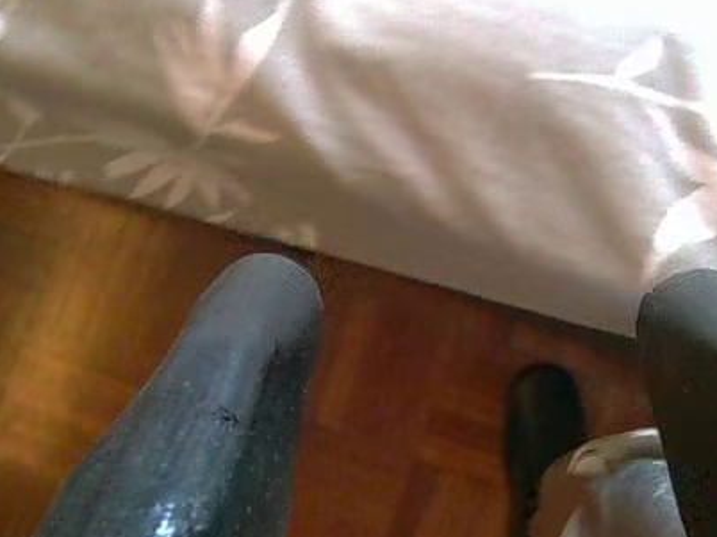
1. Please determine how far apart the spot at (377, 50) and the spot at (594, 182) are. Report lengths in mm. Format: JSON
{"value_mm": 93}
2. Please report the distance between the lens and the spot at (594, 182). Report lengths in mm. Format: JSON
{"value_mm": 256}
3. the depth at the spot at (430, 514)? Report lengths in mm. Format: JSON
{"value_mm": 688}
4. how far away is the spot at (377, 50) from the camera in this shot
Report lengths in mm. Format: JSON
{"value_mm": 257}
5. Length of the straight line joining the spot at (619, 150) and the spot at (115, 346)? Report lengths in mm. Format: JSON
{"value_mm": 589}
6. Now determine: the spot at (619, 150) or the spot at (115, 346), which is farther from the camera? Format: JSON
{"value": "spot at (115, 346)"}
